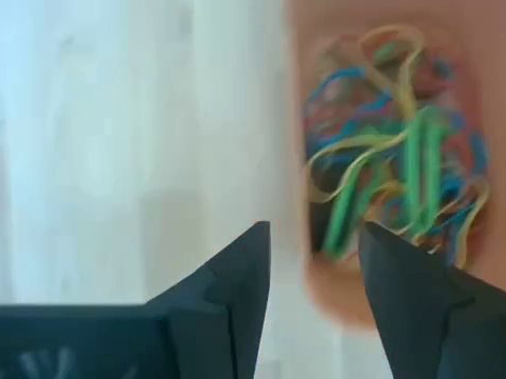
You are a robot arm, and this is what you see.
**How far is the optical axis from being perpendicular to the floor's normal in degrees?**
88

